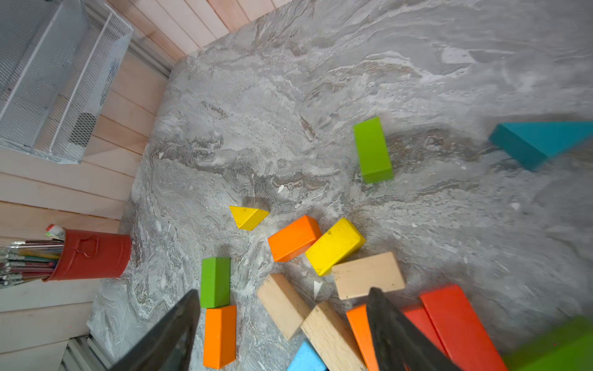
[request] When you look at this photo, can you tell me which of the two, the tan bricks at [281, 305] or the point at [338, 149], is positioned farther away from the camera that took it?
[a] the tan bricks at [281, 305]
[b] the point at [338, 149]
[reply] b
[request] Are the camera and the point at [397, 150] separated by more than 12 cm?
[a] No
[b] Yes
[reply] b
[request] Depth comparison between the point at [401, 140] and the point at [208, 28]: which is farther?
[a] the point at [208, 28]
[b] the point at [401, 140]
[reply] a
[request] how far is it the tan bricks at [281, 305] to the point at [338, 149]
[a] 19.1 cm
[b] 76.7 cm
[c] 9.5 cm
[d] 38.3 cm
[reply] a
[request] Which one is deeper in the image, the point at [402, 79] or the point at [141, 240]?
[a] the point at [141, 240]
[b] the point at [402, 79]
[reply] a
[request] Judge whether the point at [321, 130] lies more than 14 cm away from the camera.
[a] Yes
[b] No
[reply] a
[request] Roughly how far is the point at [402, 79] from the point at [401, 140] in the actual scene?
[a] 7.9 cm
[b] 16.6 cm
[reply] a
